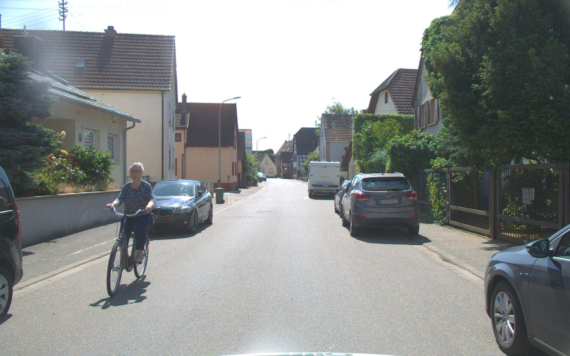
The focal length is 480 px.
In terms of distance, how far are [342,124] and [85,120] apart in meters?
51.3

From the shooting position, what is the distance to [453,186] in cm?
1512

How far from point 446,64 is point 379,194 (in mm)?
3491

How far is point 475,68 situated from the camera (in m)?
11.1

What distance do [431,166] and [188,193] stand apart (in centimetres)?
908

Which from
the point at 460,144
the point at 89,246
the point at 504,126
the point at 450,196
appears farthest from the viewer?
the point at 450,196

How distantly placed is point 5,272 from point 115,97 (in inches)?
1000

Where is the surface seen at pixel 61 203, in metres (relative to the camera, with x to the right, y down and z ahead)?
(-6.06, 0.72, 12.73)

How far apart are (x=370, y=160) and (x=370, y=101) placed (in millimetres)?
18531

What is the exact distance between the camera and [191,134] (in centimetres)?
4954

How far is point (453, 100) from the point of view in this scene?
1049cm

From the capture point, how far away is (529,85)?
9220 mm

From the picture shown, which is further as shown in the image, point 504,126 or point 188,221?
point 188,221

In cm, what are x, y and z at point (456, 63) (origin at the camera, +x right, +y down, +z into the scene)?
(370, -237, 1065)

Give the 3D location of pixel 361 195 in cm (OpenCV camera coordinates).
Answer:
(191, 52, 1266)

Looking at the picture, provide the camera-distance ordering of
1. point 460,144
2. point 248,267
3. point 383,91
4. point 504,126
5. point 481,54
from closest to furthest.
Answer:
1. point 248,267
2. point 504,126
3. point 481,54
4. point 460,144
5. point 383,91

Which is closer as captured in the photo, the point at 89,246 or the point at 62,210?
the point at 89,246

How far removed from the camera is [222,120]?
51.1 metres

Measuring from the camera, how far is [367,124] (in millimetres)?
26646

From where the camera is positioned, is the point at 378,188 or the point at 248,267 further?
the point at 378,188

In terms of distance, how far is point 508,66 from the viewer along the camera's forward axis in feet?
31.1

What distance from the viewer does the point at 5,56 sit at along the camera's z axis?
10503mm

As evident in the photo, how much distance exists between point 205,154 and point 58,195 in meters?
36.6
